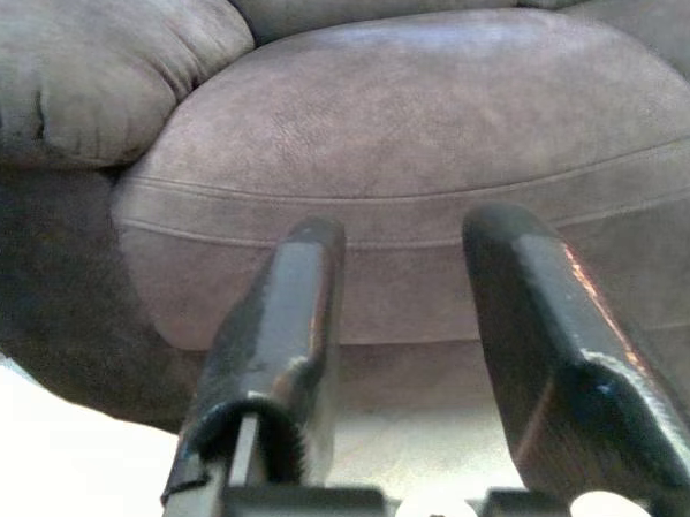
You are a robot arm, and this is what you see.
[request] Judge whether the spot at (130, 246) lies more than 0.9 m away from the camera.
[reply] No
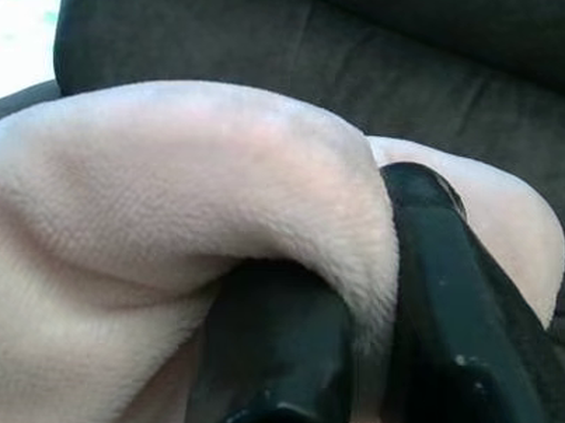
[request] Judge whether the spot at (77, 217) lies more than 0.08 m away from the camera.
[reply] No
